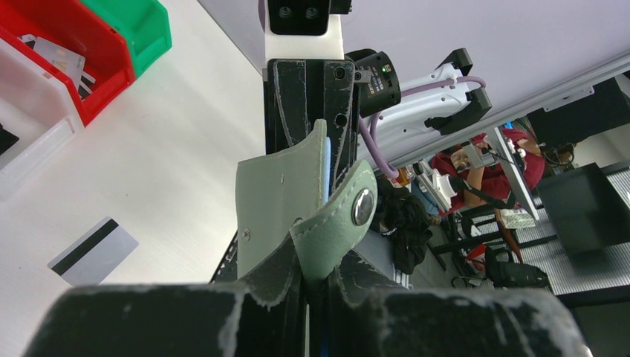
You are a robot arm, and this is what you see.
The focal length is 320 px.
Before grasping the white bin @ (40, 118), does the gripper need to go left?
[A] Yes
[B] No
[A] Yes
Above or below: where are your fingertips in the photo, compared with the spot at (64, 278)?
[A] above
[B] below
[A] above
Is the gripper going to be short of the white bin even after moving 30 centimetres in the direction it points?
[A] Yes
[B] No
[B] No
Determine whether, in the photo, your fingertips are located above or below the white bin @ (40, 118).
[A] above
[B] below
[B] below
